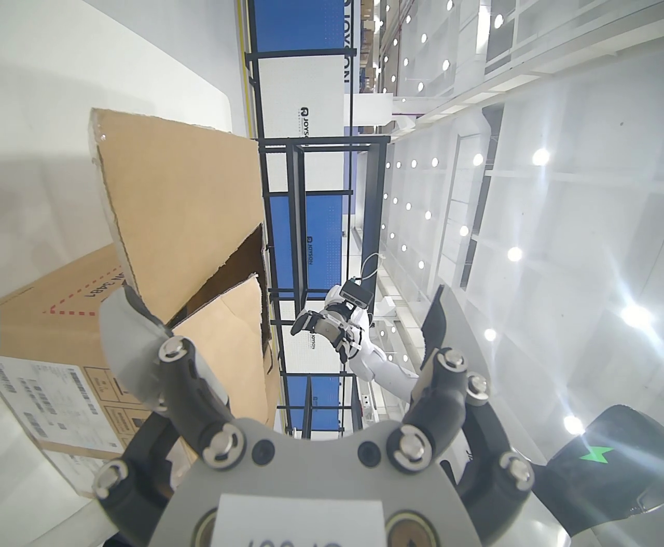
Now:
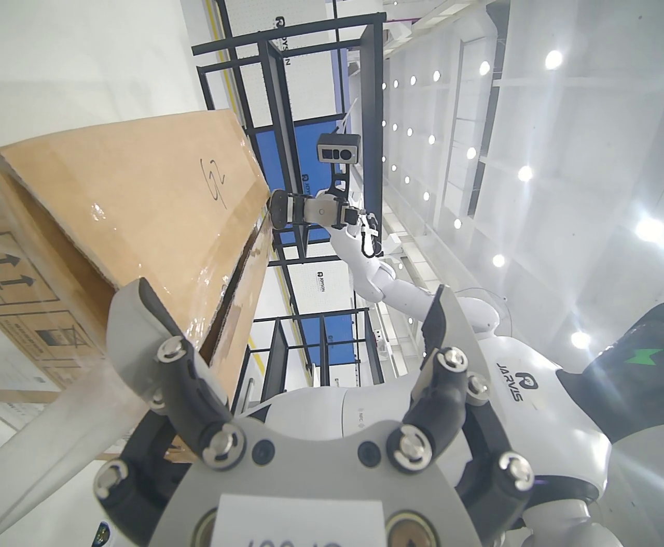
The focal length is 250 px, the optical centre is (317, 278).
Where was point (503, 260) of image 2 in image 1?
[495, 335]
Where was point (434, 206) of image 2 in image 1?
[429, 275]
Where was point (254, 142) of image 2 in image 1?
[268, 204]
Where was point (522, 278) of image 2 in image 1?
[514, 354]
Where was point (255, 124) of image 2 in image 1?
[271, 189]
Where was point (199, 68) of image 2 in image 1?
hidden
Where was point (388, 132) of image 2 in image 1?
[389, 205]
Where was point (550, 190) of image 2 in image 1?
[538, 272]
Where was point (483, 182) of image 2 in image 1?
[475, 257]
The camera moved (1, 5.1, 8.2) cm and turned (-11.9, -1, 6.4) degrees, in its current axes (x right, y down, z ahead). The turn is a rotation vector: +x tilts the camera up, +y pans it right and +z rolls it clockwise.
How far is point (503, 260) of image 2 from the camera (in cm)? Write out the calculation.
Match in image 1: (495, 335)
Lens distortion: too large to triangulate
Depth ≈ 456.8 cm
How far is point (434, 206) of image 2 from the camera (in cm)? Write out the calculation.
Match in image 1: (429, 275)
Lens distortion: small
Without the rotation = (429, 275) rotated by (11.9, 1, -6.4) degrees = (434, 209)
Parallax in y = 209 - 206 = 3 px, too small to triangulate
Depth ≈ 579.7 cm
